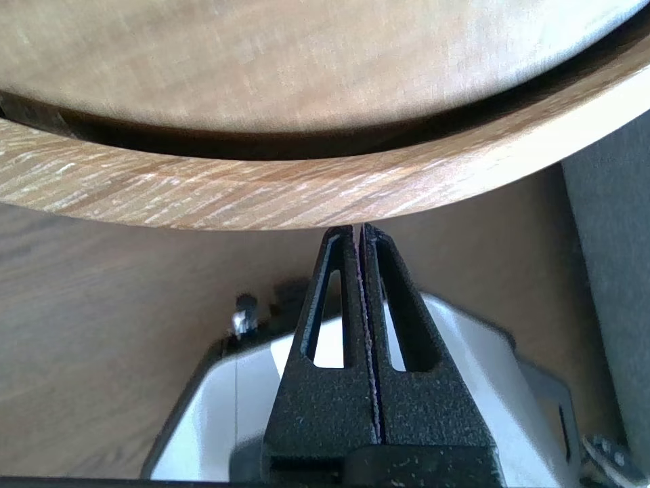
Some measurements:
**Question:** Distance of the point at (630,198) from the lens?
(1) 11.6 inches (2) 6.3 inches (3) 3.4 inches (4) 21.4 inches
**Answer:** 4

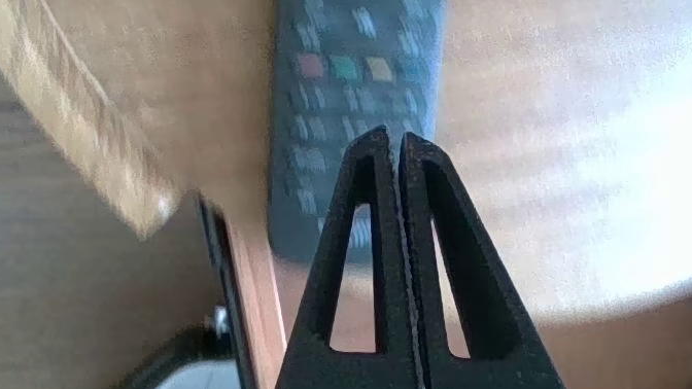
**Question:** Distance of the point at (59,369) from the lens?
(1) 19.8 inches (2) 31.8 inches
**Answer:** 2

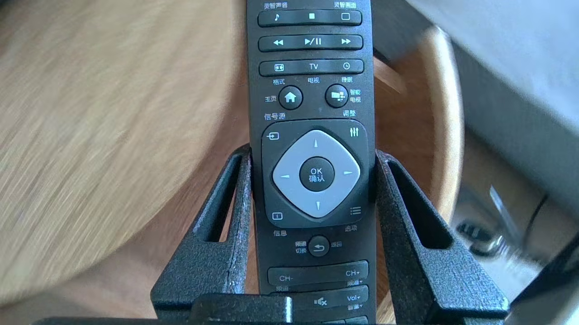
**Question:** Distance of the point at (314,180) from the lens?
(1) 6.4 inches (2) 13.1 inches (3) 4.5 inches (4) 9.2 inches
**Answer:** 3

